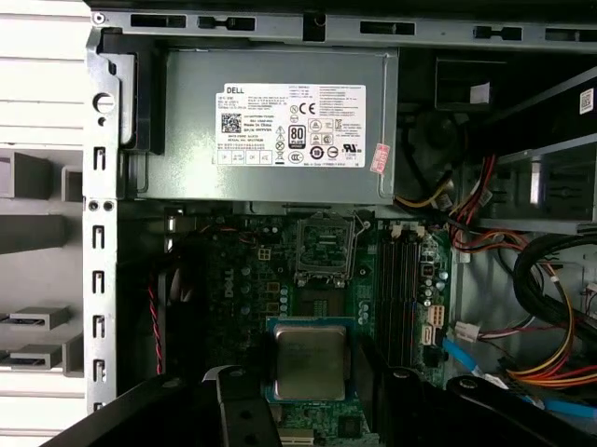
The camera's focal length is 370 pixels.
1. distance the open metal-framed socket at 324,244 and the grey power supply at 281,126
Give it in inches. Return JSON.
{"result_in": 6.4}
2. Is the open metal-framed socket at 324,244 out past 8 inches from the camera? Return JSON.
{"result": true}
3. For the log: distance between pixel 465,195 and the green motherboard at 253,280? Give it in inches. Return JSON.
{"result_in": 8.3}
4. What is the distance between the camera and the cpu at 310,359? Give it in inches. Return JSON.
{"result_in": 6.1}
5. Checking: how far is the green motherboard at 253,280 from my camera right now? Give it in inches. Return JSON.
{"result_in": 13.3}
